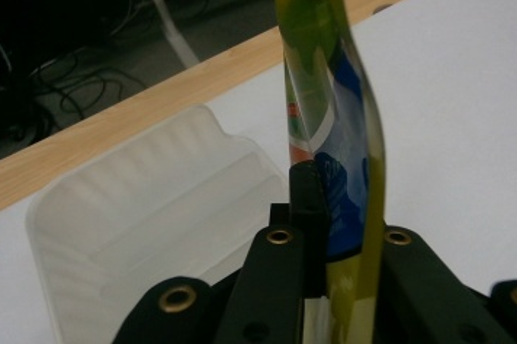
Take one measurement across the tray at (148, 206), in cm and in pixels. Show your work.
Physical size: about 18.6 cm
Opposite edges: (42, 285), (266, 156)
Size in the image = sqrt((266 - 42)^2 + (285 - 156)^2) = 258 px
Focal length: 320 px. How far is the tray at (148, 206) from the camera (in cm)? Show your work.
Depth = focal length * physical size / size in the image = 320 * 18.6 / 258 = 23.1 cm
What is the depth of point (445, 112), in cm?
30.6
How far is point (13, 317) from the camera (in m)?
0.239
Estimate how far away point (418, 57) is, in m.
0.352
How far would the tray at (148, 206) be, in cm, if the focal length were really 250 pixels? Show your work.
Depth = focal length * physical size / size in the image = 250 * 18.6 / 258 = 18.0 cm
